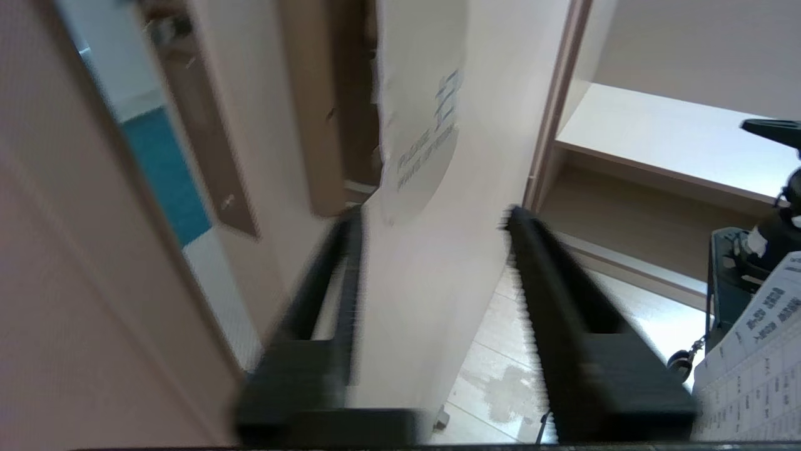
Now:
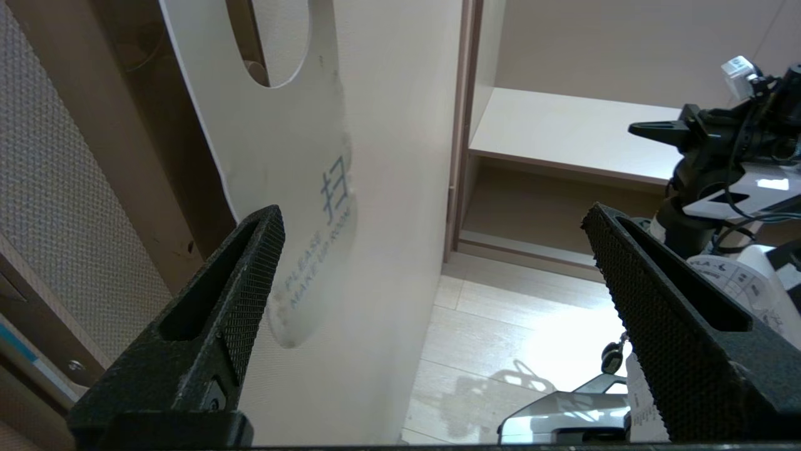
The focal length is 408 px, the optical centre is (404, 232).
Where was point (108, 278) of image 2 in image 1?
[269, 132]
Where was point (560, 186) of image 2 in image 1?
[647, 195]
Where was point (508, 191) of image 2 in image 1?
[589, 192]
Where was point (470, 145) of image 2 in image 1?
[558, 137]
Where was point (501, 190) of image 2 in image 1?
[581, 191]
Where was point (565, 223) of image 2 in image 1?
[646, 234]
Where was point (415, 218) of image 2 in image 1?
[492, 197]
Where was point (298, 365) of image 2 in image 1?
[372, 293]
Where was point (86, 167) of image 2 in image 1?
[273, 34]
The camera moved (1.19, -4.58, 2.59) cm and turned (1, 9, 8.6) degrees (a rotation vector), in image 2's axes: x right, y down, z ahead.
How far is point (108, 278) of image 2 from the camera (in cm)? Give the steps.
In image 1: (269, 132)
Lens distortion: small
With the camera's turn undone = (269, 132) rotated by (-1, -9, -8.6) degrees = (180, 160)
Shift in y = 160 - 278 = -118 px
Pixels from centre = 160 - 232 = -72 px
Depth = (focal length * move down - pixels from centre * move ahead) / shift = (408 * (-4.58) - (-72) * 2.59) / (-118) = (-1868.64 - (-186.48)) / (-118) = -1682.16 / (-118) = 14.3 cm
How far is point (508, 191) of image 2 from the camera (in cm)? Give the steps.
In image 1: (589, 192)
Lens distortion: small
With the camera's turn undone = (589, 192) rotated by (-1, -9, -8.6) degrees = (509, 180)
Shift in y = 180 - 191 = -11 px
Pixels from centre = 180 - 232 = -52 px
Depth = (focal length * move down - pixels from centre * move ahead) / shift = (408 * (-4.58) - (-52) * 2.59) / (-11) = (-1868.64 - (-134.68)) / (-11) = -1733.96 / (-11) = 157.6 cm
